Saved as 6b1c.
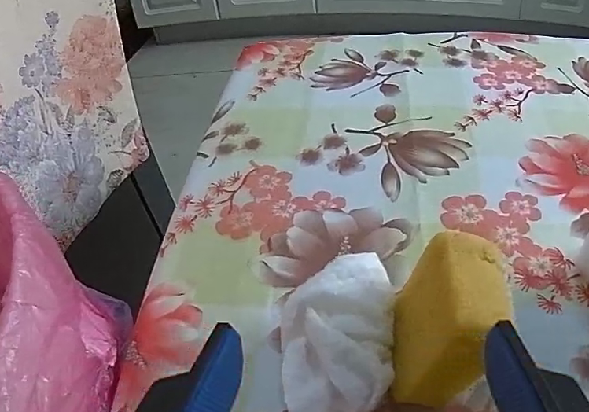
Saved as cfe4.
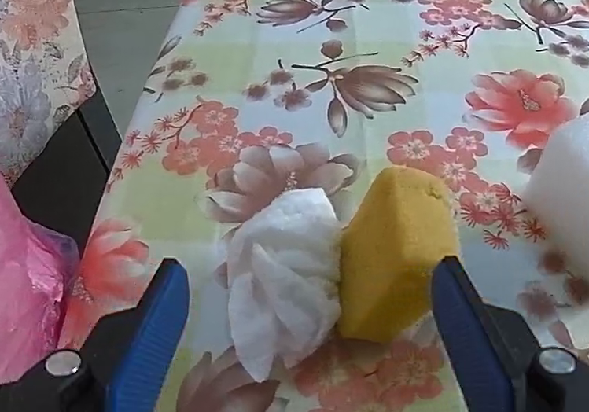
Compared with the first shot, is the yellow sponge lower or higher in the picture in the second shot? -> higher
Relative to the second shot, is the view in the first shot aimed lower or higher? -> higher
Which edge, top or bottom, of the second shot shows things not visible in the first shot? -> bottom
